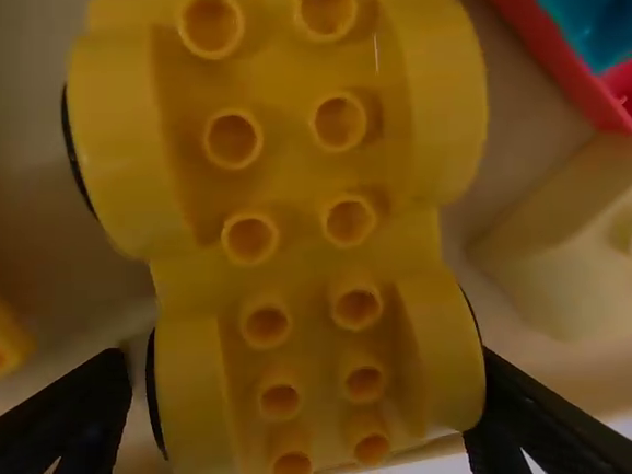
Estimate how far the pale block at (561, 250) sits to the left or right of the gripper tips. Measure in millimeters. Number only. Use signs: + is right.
+55
